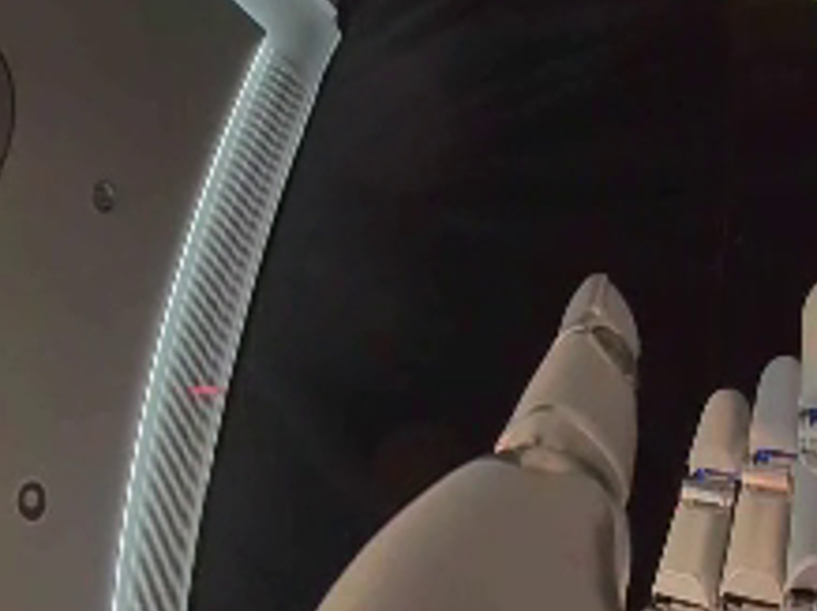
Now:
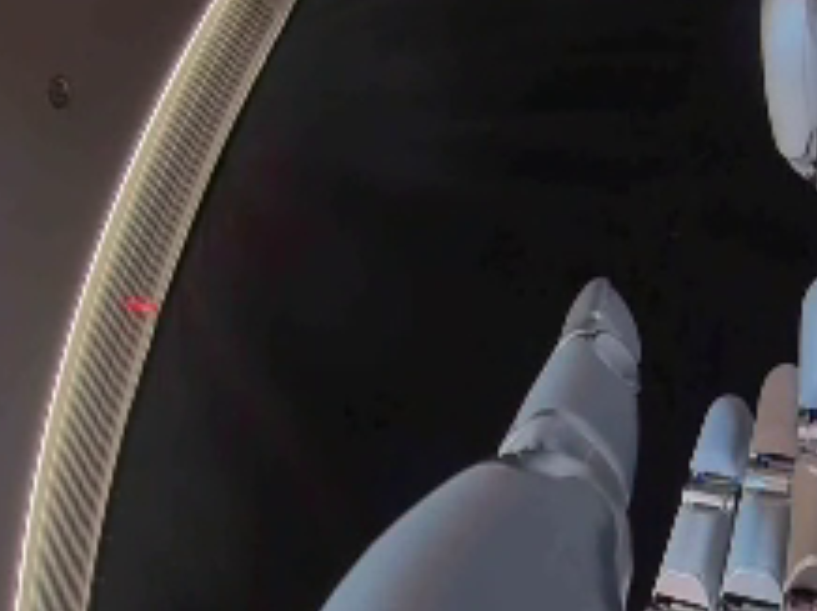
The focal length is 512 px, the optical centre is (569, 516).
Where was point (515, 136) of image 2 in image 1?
[561, 169]
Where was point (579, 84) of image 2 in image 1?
[619, 104]
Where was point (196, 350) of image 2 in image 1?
[265, 429]
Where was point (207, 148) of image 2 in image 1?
[255, 229]
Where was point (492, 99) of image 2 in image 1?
[533, 135]
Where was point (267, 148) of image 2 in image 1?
[314, 220]
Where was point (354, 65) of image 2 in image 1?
[389, 125]
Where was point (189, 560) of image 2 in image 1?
out of view
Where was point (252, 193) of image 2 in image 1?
[304, 266]
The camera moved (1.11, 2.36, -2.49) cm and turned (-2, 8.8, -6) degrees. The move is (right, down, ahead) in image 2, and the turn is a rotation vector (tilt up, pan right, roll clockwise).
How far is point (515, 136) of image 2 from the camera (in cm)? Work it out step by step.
Match in image 1: (561, 169)
Lens distortion: too large to triangulate
Depth by eye ≈ 72.2 cm
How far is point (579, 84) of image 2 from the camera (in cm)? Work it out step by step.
Match in image 1: (619, 104)
Lens distortion: too large to triangulate
Depth by eye ≈ 70.4 cm
